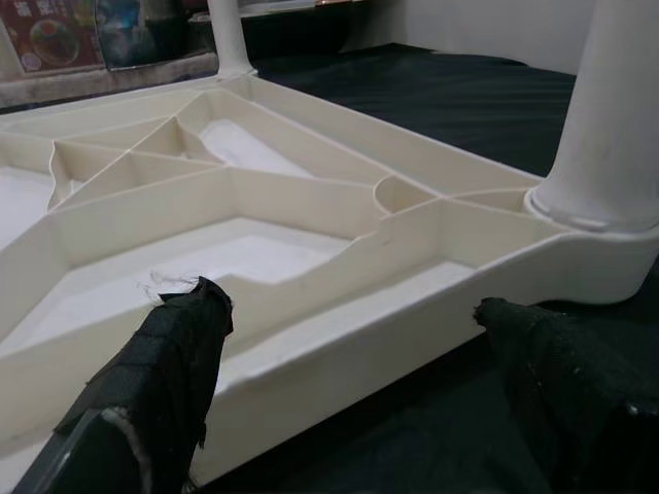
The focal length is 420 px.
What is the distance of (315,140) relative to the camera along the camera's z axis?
0.280 m

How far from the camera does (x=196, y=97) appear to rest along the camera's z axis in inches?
15.55

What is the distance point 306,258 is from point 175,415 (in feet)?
0.458

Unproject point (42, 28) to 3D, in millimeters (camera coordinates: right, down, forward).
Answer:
(-574, -433, 810)

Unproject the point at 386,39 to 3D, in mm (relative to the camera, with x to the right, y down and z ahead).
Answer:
(112, -442, 877)

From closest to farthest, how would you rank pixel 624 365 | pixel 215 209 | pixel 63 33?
1. pixel 624 365
2. pixel 215 209
3. pixel 63 33

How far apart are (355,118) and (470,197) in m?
0.139

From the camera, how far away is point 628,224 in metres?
0.157

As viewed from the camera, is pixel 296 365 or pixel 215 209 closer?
pixel 296 365

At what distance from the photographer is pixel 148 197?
0.226 m

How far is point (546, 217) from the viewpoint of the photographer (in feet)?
0.557

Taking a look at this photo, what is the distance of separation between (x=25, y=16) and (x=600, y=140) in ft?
3.382

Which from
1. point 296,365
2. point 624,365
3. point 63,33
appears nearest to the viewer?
point 624,365

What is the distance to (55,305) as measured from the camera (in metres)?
0.194

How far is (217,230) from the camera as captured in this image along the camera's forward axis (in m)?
0.239

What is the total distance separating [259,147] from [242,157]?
24 millimetres

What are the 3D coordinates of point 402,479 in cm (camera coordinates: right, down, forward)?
(2.0, 6.7, 11.9)

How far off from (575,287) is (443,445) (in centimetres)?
8.2

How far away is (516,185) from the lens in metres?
0.202

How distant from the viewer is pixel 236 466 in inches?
4.78

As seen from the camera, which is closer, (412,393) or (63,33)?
(412,393)

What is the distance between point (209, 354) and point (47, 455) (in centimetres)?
3.6

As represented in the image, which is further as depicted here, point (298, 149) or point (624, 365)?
point (298, 149)
